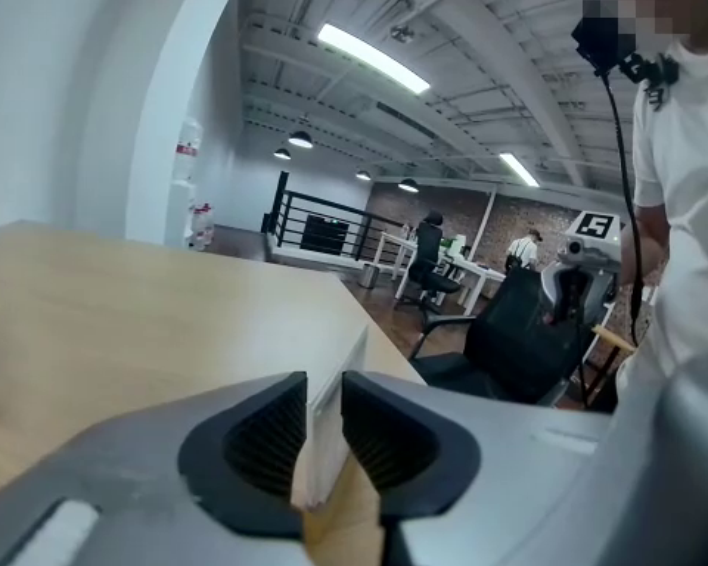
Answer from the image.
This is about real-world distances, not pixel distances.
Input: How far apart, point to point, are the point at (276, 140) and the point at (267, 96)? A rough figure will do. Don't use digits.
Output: one hundred four centimetres
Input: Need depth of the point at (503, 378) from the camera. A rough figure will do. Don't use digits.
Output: eighty-eight centimetres
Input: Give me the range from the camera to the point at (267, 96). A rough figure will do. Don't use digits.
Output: two hundred eighty-one centimetres
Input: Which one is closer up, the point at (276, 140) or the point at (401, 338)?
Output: the point at (401, 338)
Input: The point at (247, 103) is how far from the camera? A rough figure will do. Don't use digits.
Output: three hundred eighteen centimetres
